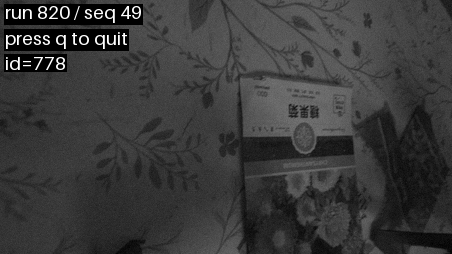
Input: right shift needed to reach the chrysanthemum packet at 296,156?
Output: yes
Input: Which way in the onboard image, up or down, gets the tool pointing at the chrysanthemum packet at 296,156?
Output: up
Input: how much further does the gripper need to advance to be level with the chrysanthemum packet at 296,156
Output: ~2.3 in
